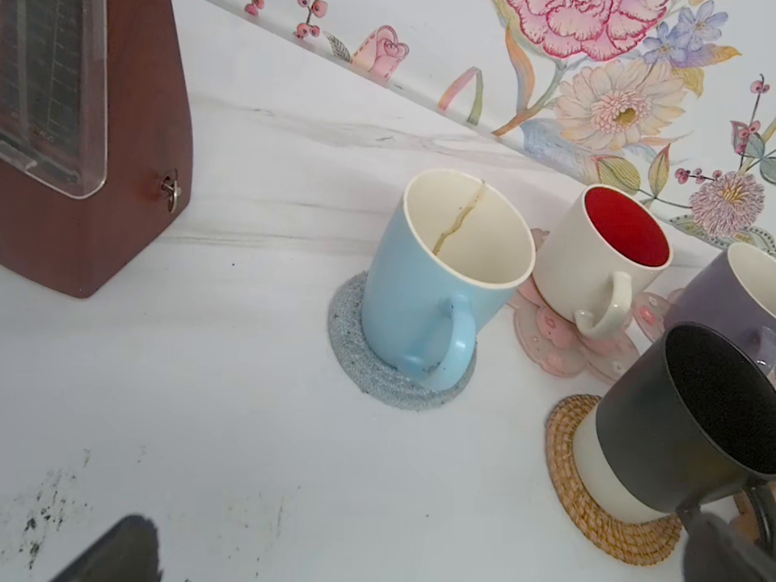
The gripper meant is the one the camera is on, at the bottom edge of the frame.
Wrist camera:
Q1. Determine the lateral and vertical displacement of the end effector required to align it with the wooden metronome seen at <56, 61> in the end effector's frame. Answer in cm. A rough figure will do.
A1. Shift 16 cm to the left and 5 cm up.

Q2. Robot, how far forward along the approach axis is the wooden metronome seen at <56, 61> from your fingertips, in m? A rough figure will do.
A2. 0.19 m from the fingertips.

